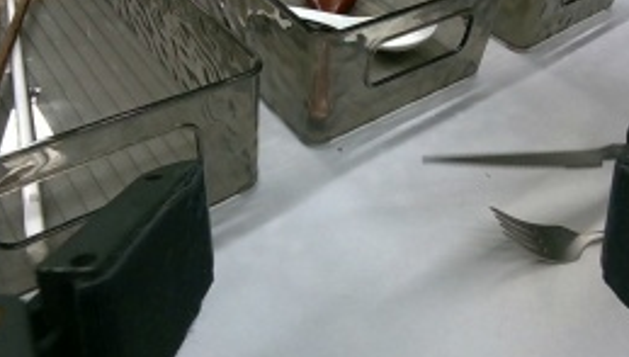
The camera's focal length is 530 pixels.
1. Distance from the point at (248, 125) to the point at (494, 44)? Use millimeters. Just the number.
238
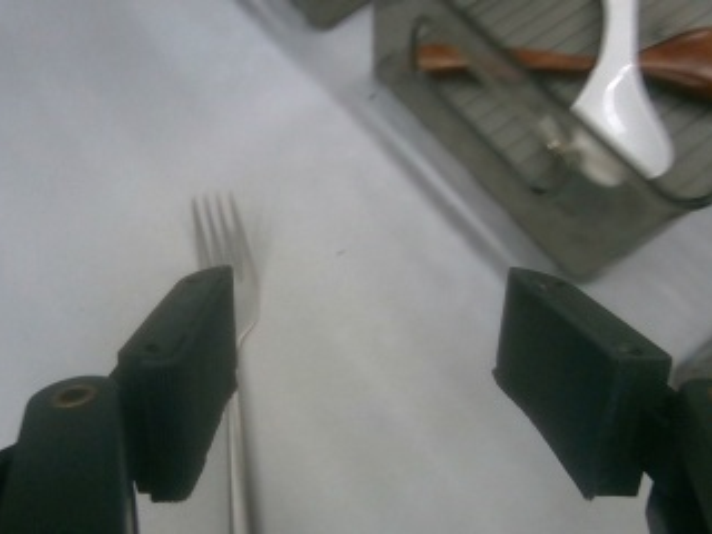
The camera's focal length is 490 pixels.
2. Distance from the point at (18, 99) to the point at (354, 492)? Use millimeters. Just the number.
269
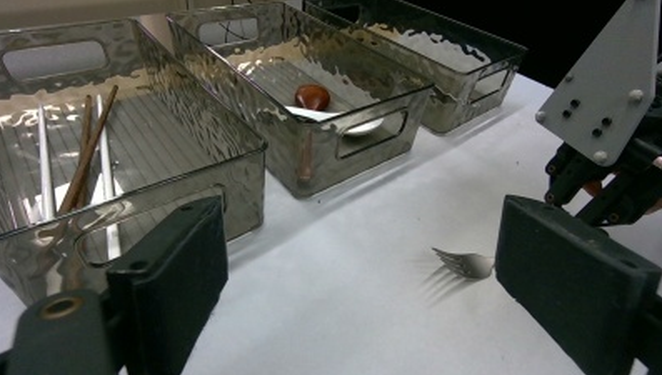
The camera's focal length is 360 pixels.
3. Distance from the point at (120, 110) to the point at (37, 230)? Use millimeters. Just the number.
240
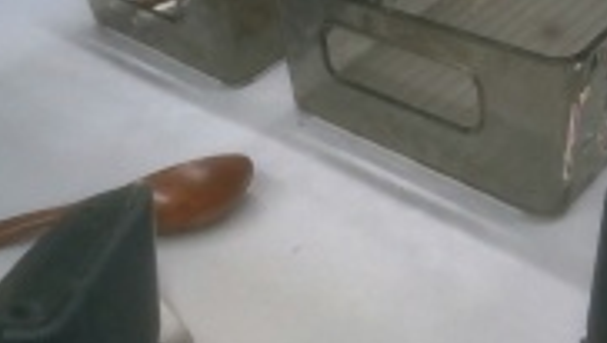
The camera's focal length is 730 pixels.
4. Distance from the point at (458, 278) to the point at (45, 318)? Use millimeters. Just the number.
229
